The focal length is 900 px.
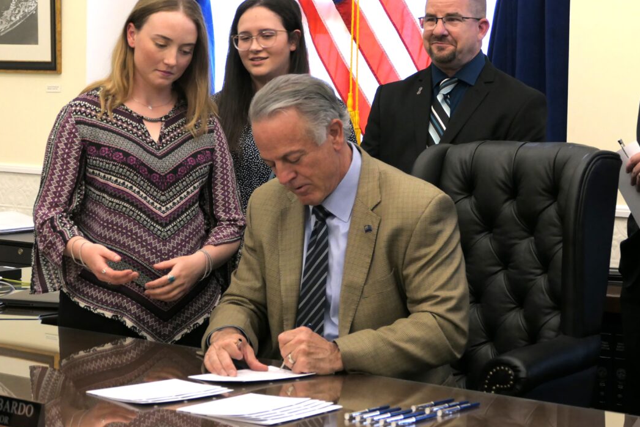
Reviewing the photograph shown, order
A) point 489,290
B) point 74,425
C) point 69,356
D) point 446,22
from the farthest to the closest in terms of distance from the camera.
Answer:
1. point 446,22
2. point 489,290
3. point 69,356
4. point 74,425

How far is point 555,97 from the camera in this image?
4.44 m

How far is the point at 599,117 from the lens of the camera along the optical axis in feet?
14.1

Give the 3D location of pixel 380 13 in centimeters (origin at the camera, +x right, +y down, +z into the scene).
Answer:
(36, -120, 543)

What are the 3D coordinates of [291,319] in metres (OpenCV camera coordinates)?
(-0.07, 0.27, 2.33)

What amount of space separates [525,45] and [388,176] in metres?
2.50

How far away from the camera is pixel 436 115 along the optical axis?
11.0 feet

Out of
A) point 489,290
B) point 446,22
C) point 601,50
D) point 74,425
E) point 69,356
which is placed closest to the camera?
point 74,425

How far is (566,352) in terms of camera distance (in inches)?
89.8

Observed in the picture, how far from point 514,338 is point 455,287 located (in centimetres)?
41

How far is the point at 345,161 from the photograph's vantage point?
238 centimetres

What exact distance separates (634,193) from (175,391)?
5.54 ft

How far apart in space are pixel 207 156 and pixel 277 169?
0.39 m

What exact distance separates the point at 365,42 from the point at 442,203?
11.0ft

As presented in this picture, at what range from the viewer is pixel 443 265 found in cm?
224

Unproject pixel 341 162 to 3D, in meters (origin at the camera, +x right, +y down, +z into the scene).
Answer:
(0.06, -0.13, 2.36)

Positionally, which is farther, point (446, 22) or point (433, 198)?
point (446, 22)

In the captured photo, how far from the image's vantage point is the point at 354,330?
7.41ft

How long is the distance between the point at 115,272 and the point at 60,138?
45cm

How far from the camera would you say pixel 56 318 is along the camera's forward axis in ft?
9.09

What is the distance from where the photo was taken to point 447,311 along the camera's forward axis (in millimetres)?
2179

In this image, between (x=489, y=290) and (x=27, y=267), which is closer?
(x=489, y=290)

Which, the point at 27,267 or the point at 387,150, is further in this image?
the point at 27,267
